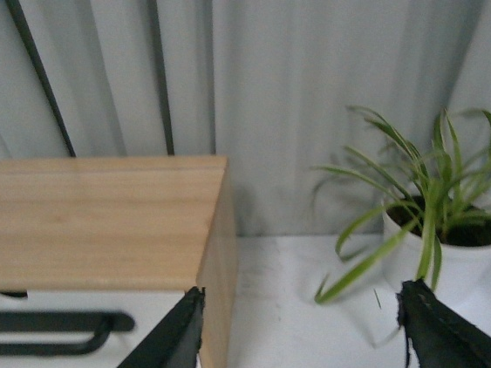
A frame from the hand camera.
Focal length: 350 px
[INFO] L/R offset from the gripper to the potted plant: right 0.228 metres
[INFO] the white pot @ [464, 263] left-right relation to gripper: right
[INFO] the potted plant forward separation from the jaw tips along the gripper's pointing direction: 0.333 metres
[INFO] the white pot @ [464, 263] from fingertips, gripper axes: right 0.262 metres / down 0.215 metres / forward 0.285 metres
